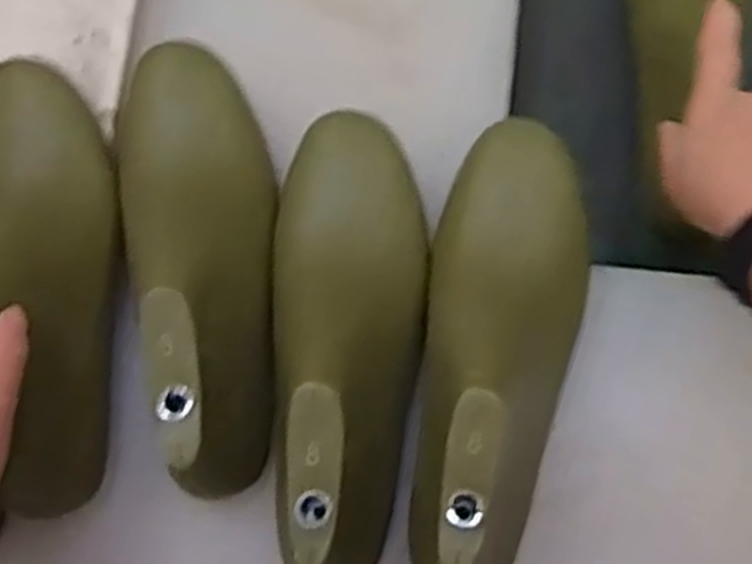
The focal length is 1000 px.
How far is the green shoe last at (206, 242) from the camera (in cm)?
50.9
